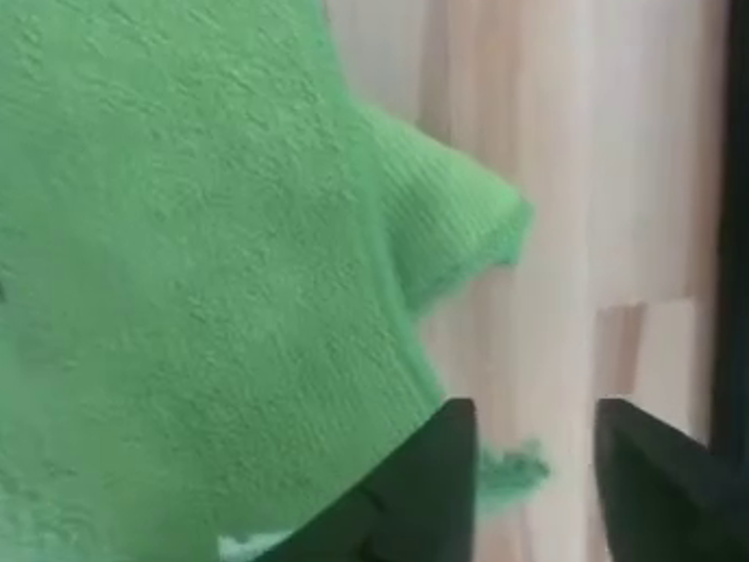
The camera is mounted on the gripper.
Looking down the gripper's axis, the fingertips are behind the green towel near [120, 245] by 1.0 inches.
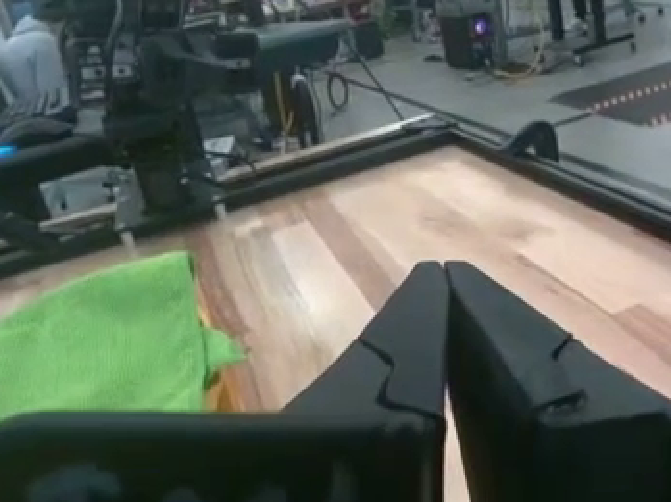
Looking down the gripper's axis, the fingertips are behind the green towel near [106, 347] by 7.1 inches.
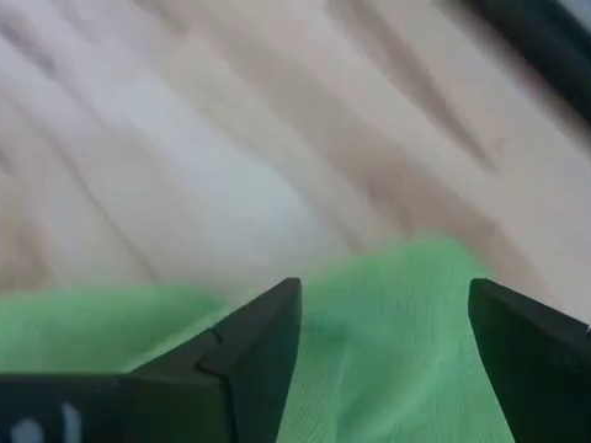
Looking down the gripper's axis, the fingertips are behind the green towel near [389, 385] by 0.8 inches.
